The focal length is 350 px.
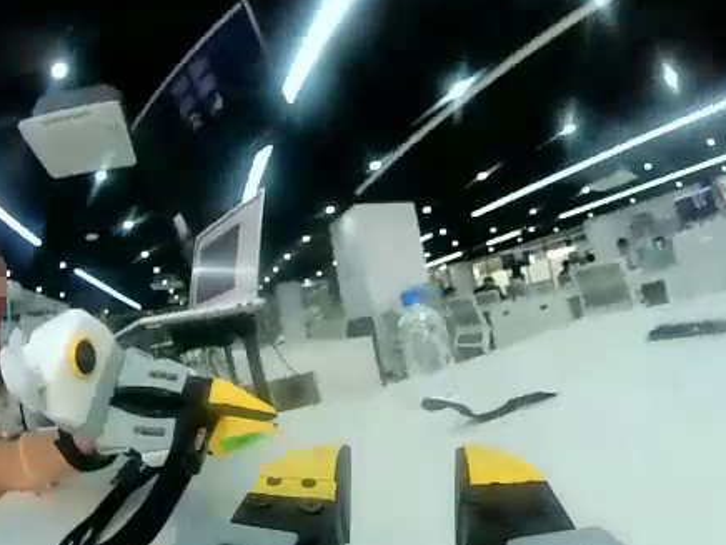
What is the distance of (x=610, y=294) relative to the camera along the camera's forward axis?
6.082 feet

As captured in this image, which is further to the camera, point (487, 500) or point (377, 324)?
point (377, 324)

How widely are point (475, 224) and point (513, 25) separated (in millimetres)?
3311

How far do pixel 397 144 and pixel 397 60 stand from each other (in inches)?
50.86

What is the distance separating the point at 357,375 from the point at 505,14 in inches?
111.62

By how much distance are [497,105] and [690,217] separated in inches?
121.10

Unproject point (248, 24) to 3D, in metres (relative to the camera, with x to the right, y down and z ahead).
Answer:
(-0.268, -0.531, 0.597)

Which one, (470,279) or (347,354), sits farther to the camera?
(470,279)

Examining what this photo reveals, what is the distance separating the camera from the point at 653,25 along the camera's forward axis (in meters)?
1.762

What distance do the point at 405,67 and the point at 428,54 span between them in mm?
245

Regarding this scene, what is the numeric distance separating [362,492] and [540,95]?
407.1cm

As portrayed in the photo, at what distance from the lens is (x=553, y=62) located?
261.4 cm

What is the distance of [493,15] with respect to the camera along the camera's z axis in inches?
80.96

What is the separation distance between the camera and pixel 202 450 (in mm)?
194

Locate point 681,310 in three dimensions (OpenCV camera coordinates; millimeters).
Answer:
(622, 75, 481)

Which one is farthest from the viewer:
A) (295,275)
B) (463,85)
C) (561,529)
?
(295,275)

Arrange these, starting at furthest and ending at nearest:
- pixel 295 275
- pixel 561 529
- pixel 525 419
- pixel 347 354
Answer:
pixel 295 275, pixel 347 354, pixel 525 419, pixel 561 529

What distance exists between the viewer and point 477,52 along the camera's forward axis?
2486 millimetres

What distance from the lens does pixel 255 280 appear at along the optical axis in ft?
2.207

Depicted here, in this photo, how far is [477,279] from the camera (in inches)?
192.83

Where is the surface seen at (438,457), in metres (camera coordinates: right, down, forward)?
(0.054, 0.142, 0.240)

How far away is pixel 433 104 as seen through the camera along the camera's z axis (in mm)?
3202
